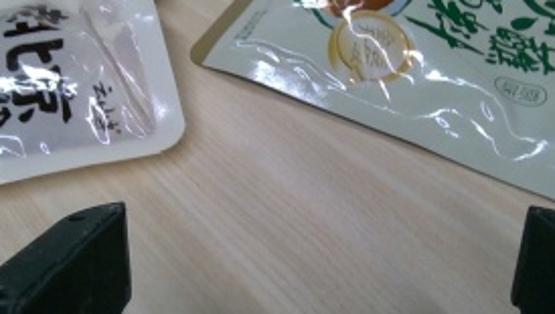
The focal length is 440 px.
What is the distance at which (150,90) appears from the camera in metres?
0.148

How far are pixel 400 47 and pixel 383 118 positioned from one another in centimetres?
2.8

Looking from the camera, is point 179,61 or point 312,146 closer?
point 312,146

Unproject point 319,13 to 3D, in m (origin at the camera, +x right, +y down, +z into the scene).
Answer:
(0.015, -0.053, 0.166)

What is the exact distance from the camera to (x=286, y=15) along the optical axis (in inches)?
6.64

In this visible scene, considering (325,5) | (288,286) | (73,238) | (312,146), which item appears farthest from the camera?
(325,5)

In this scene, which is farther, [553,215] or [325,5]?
[325,5]

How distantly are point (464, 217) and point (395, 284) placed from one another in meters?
0.031

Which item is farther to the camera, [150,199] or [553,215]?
[150,199]

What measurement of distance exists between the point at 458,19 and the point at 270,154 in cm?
8.8

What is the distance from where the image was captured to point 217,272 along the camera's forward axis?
12.3 centimetres

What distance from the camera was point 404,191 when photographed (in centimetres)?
13.6

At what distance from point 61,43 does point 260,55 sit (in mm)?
67

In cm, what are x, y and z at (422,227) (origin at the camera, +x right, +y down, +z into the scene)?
(4.3, 2.1, 12.9)

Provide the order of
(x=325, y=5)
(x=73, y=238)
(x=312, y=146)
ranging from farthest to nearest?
(x=325, y=5) → (x=312, y=146) → (x=73, y=238)

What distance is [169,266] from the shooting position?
12.4 cm

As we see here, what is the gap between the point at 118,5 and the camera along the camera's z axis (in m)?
0.162

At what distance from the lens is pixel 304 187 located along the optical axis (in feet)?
0.451

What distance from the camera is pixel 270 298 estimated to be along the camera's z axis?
0.118m

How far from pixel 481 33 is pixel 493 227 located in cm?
7.5

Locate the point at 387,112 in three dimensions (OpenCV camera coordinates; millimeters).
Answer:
(37, -15, 150)

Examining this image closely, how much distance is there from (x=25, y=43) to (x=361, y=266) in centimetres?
12.9

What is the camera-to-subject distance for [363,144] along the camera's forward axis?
14.6 centimetres
